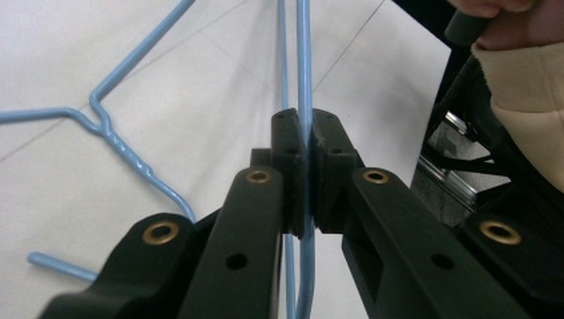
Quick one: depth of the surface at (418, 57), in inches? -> 12.8 in
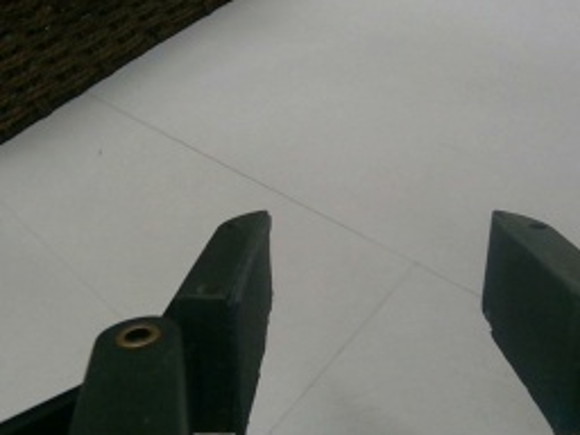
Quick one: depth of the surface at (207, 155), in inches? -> 11.1 in
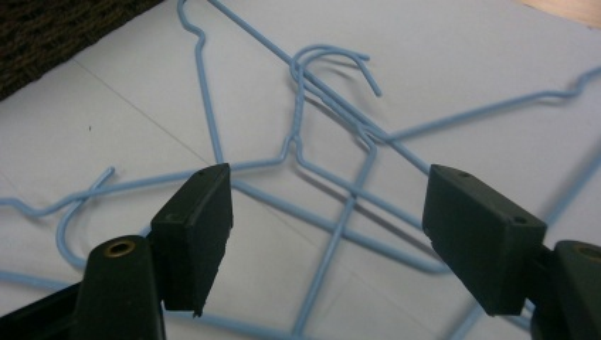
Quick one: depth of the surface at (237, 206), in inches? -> 7.5 in
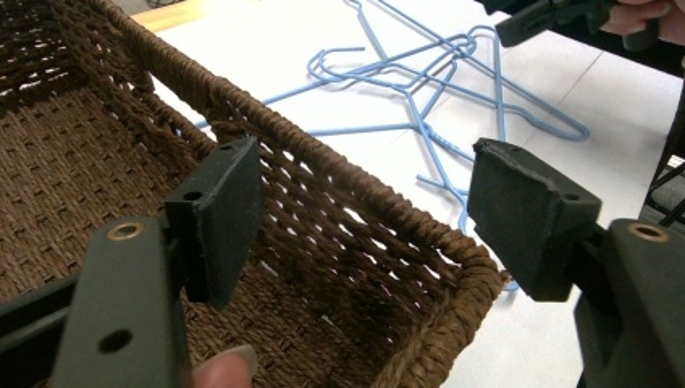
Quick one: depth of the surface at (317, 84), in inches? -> 14.3 in
